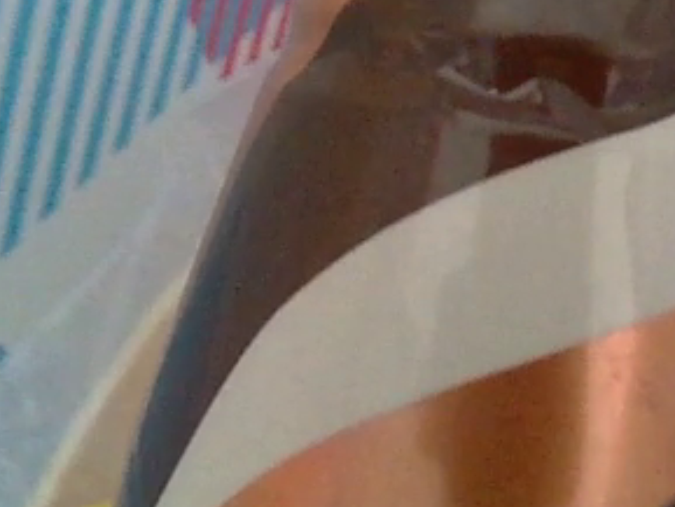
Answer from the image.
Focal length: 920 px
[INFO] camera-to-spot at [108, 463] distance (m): 0.132
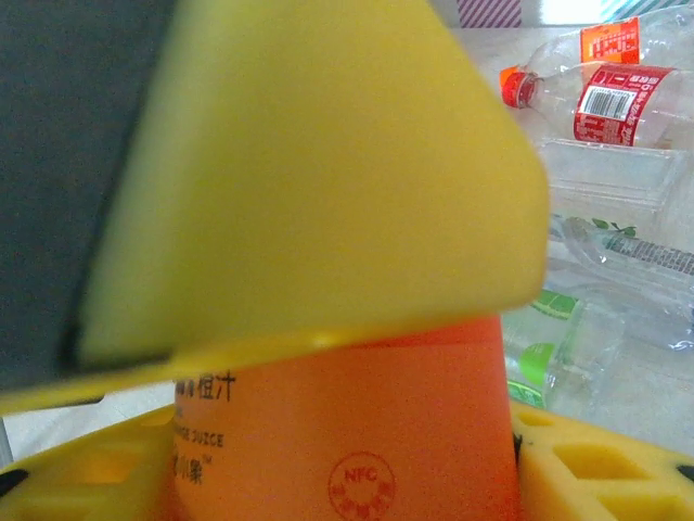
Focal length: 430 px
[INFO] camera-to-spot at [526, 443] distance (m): 0.068
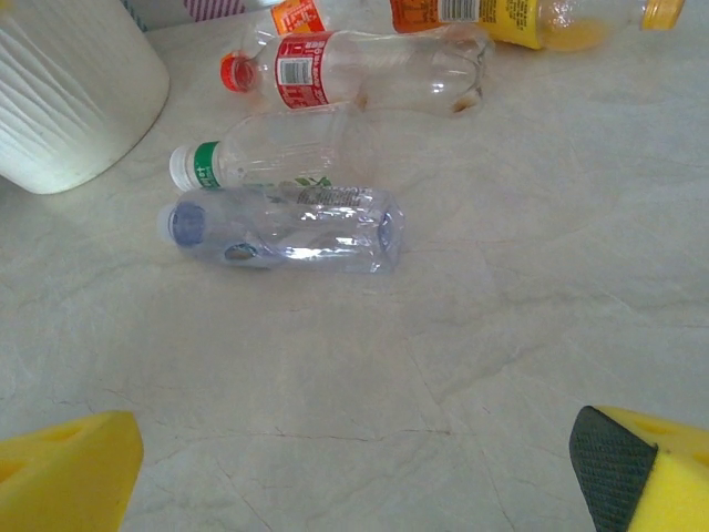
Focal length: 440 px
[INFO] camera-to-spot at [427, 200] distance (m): 0.303
